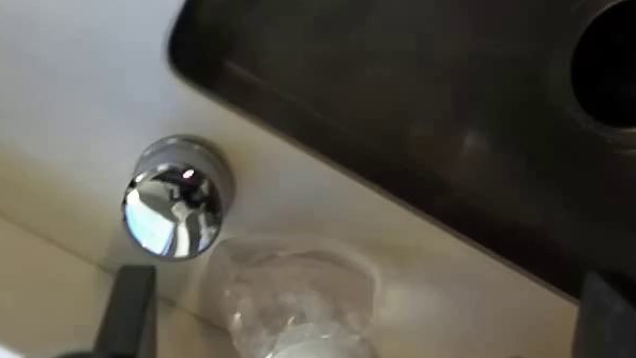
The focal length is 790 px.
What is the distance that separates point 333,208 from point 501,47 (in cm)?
22.2

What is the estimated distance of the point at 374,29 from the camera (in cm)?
52.2

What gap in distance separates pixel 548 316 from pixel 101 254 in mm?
220

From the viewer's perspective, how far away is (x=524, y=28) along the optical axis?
1.760 ft

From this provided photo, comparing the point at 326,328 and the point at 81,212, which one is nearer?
the point at 326,328

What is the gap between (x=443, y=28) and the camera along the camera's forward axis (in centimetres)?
52.9

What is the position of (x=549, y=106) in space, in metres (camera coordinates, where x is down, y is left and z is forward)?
(-0.048, -0.153, 0.554)

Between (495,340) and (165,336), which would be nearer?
(165,336)

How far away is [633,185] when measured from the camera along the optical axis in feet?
1.895

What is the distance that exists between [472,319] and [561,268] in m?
0.213

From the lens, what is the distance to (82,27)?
1.100ft

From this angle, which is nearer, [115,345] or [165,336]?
[115,345]

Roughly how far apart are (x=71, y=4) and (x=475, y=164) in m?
0.317

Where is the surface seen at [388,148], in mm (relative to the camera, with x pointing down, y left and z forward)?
(-20, -46, 545)

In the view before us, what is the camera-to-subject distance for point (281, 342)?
0.273 metres

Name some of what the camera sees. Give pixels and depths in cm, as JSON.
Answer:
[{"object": "short chrome cap", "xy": [175, 203], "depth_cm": 30.2}]

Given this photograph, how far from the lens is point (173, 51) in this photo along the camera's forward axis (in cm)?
35.2

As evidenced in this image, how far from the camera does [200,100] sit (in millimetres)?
351
